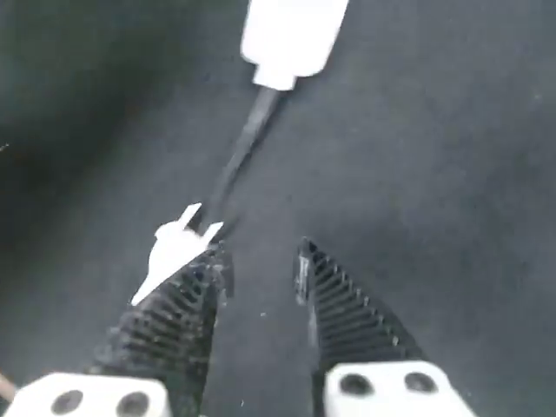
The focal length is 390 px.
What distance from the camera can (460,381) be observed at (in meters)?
0.21

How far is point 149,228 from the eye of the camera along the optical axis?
0.595ft

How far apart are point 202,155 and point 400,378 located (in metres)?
0.12

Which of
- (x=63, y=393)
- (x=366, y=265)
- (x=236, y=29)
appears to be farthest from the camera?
(x=366, y=265)

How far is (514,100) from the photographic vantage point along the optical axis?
0.17 m

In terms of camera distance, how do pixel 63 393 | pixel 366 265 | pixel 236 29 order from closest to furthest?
pixel 63 393
pixel 236 29
pixel 366 265

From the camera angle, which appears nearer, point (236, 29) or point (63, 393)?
point (63, 393)

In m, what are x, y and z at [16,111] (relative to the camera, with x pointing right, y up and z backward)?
(-0.108, 0.039, -0.166)

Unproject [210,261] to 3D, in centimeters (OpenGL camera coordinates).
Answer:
(-1.9, -1.7, -11.9)

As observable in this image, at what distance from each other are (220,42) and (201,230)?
8.2cm

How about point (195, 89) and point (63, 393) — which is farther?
point (195, 89)

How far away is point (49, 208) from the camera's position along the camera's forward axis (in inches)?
6.98

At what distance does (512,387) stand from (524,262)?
0.07 meters

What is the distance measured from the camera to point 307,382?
0.675 ft

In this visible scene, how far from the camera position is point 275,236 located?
0.605ft

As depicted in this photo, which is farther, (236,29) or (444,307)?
(444,307)

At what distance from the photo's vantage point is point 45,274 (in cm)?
18.6

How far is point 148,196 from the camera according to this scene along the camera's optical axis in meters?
0.18

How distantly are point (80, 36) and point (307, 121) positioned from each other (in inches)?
3.88

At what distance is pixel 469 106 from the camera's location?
6.75 inches

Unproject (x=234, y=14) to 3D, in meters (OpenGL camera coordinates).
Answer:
(-0.015, 0.077, -0.159)

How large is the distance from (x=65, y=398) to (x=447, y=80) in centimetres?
17.2

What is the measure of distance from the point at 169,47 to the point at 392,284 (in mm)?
147
